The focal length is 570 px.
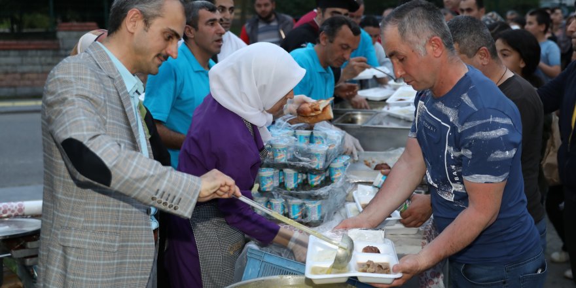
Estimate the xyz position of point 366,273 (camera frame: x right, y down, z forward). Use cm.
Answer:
(27, 45, 196)

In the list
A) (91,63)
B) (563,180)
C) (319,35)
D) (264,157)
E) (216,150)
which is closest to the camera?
(91,63)

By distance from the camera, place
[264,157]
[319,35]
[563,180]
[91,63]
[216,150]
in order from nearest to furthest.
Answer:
[91,63] → [216,150] → [264,157] → [563,180] → [319,35]

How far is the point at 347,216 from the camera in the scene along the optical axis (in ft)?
10.0

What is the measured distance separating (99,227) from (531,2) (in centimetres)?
2187

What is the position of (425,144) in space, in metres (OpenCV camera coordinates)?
(0.55, 0.00, 2.27)

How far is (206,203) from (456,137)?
1127mm

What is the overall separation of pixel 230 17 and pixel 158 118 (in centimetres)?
206

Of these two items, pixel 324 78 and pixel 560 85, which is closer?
pixel 560 85

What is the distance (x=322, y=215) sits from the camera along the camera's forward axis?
9.73ft

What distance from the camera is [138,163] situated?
1.74 meters

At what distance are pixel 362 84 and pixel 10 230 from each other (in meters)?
4.88

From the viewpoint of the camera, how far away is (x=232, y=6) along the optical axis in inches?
206

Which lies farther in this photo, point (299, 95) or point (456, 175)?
point (299, 95)

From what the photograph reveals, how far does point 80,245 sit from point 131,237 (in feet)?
0.55

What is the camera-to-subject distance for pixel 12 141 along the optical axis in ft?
29.3

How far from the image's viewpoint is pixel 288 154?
3.03 meters

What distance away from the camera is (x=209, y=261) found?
258cm

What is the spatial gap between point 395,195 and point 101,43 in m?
1.41

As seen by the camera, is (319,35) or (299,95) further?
(319,35)

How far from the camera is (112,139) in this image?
1.74 metres

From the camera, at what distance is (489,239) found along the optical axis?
7.30 feet

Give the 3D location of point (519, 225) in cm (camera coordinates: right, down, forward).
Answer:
(91, 32, 223)
